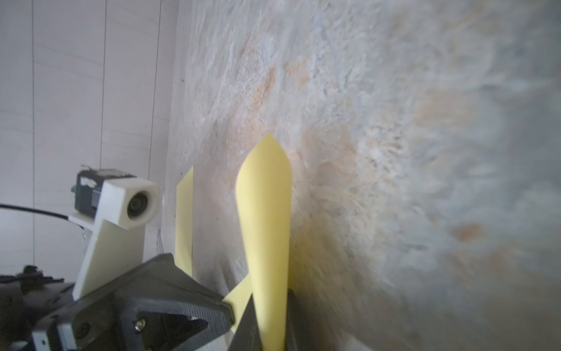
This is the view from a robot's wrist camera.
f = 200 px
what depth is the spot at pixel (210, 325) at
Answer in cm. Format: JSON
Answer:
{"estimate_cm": 13.7}
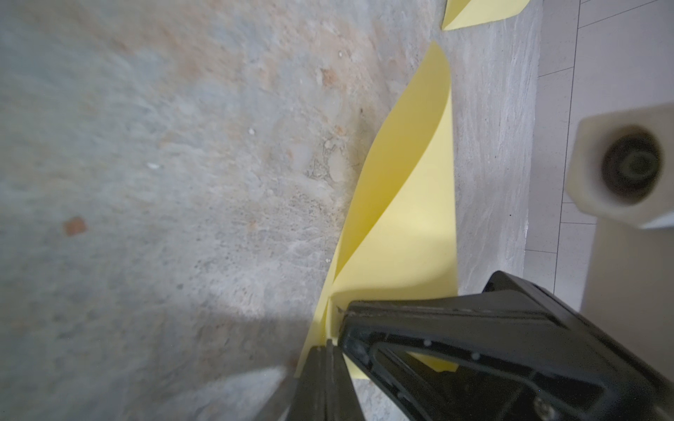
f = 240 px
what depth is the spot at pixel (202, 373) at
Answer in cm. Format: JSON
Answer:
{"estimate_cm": 6.3}
